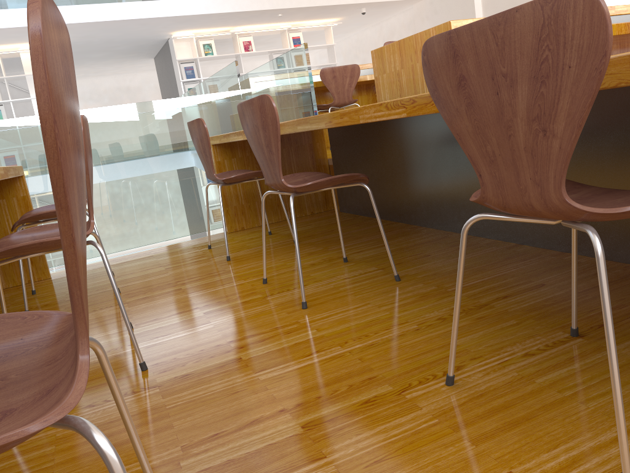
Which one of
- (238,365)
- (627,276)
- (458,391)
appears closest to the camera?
(458,391)

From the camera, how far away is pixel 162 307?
205 cm

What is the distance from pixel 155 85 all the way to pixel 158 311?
38.2ft

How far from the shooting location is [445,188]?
2.49 meters

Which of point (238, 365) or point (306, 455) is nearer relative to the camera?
point (306, 455)

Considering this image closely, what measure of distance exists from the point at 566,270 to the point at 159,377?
4.21 ft

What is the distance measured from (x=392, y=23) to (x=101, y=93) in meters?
6.54

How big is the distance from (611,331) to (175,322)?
4.63 feet

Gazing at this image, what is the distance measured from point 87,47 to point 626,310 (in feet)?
30.0

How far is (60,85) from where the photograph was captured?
0.38m

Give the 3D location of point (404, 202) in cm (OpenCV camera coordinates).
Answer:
(47, -17, 284)

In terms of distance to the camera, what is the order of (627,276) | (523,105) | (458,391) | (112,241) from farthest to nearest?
(112,241), (627,276), (458,391), (523,105)

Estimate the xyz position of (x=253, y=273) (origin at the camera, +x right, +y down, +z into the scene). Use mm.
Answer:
(-265, 159, 2337)

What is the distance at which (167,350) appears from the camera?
161cm

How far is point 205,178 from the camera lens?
3.39 meters

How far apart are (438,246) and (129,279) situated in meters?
1.44

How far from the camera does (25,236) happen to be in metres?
1.65

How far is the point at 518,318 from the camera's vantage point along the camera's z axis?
1.43 metres

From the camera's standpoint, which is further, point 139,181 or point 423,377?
point 139,181

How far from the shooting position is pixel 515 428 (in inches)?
37.9

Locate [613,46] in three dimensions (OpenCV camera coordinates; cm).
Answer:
(162, -103, 295)

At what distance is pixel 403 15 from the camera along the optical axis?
995cm
